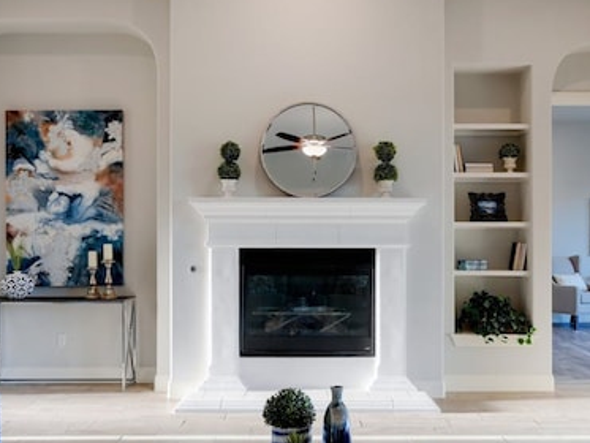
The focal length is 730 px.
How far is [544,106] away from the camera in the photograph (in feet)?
18.4

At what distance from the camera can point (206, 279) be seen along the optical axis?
211 inches

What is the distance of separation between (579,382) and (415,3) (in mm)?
3327

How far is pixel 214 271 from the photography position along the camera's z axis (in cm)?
529

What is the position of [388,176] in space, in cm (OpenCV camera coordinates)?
(68, -32, 525)

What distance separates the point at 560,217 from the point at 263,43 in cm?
691

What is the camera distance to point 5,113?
19.6 ft

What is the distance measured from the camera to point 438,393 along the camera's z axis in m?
5.34

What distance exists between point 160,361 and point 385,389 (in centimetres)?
177

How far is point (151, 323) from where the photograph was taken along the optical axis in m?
5.96

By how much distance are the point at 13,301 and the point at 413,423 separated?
10.5ft

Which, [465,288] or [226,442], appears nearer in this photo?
[226,442]

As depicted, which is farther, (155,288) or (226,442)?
(155,288)

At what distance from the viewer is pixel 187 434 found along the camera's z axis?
4.46 metres

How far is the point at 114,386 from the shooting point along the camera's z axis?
576 centimetres

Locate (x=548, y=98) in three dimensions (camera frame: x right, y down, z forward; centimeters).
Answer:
(196, -95, 562)

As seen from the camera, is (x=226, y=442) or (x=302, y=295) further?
(x=302, y=295)

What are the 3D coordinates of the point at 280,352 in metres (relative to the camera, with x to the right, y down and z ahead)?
(-0.10, 0.96, 5.31)

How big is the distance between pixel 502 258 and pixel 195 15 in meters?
3.10

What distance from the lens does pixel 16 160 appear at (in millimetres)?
5937

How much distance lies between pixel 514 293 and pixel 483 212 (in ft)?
2.42
